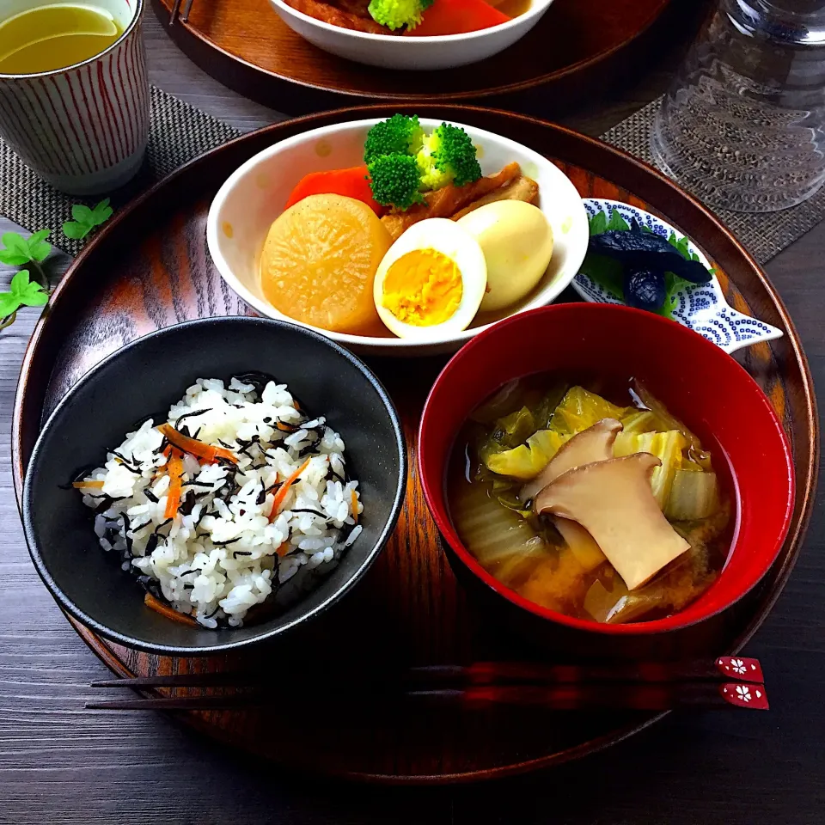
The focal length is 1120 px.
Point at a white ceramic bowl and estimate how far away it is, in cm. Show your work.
Pixel: (345, 151)
Edge pixels: (209, 213), (588, 229)
Apparent size = sqrt((588 - 209)^2 + (229 - 213)^2) = 379 px
True size ≈ 15.5 cm
Distance = focal length * true size / apparent size = 1120 * 15.5 / 379 = 45.8 cm
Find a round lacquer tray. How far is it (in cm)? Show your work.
Pixel: (410, 569)
Edge pixels: (91, 244), (650, 719)
Apparent size = sqrt((650 - 91)^2 + (719 - 244)^2) = 734 px
True size ≈ 26.5 cm
Distance = focal length * true size / apparent size = 1120 * 26.5 / 734 = 40.4 cm
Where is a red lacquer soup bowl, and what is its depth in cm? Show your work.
Pixel: (666, 378)
Edge pixels: (444, 368), (792, 497)
Apparent size = sqrt((792 - 444)^2 + (497 - 368)^2) = 371 px
True size ≈ 12.1 cm
Distance = focal length * true size / apparent size = 1120 * 12.1 / 371 = 36.5 cm
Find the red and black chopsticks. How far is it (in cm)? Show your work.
Pixel: (488, 687)
Edge pixels: (91, 703), (761, 682)
Apparent size = sqrt((761 - 91)^2 + (703 - 682)^2) = 670 px
True size ≈ 20.9 cm
Distance = focal length * true size / apparent size = 1120 * 20.9 / 670 = 34.9 cm
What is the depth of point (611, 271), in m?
0.456
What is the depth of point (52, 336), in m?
0.439
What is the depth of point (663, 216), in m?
0.480
